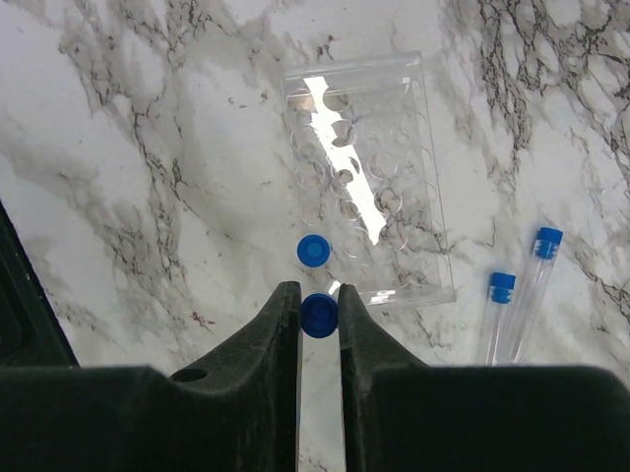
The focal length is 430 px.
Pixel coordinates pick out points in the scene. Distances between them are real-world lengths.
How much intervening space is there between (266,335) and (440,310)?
0.576 ft

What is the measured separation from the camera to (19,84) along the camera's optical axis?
26.3cm

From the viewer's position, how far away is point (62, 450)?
0.031 m

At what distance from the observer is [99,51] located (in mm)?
262

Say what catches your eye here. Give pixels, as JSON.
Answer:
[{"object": "clear blue-capped tube", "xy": [318, 315]}]

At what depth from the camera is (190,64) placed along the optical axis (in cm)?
26.0

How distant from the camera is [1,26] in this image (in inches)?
10.43

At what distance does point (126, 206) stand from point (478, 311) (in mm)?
217

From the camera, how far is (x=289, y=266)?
25.2 cm

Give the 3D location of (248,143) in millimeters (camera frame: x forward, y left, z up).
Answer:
(256, 39, 55)

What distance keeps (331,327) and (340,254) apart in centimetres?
11.8

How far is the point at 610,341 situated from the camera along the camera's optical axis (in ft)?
0.801

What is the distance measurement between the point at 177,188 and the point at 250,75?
0.264 feet

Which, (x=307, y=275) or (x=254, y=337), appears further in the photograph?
(x=307, y=275)

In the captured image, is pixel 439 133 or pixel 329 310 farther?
pixel 439 133

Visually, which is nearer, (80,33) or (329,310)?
(329,310)

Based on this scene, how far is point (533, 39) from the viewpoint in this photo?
0.833ft

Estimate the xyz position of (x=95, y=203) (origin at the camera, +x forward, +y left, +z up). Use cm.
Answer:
(25.8, 12.9, 1.9)
